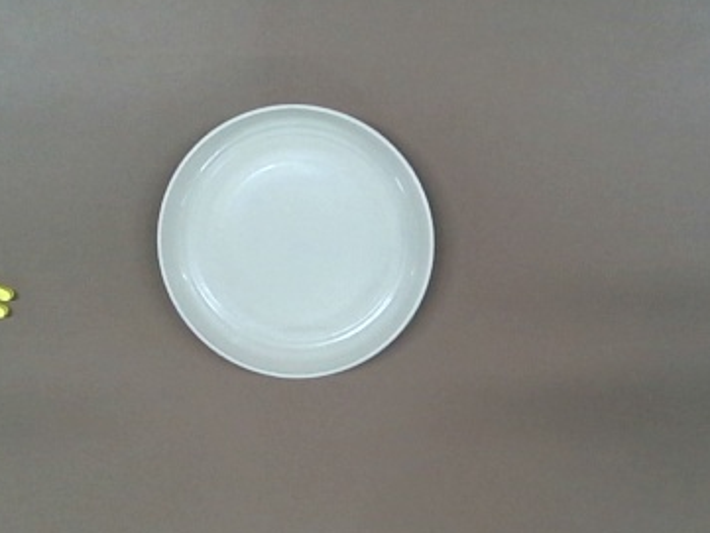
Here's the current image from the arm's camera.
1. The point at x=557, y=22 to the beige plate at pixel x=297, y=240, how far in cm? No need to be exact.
24 centimeters
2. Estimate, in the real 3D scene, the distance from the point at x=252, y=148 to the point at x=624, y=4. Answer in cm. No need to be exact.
28 centimeters
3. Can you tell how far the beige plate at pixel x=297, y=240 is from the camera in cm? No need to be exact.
57 centimeters
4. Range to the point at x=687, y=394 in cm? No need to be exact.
59 centimeters
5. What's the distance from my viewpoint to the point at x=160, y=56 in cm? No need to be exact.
55 centimeters
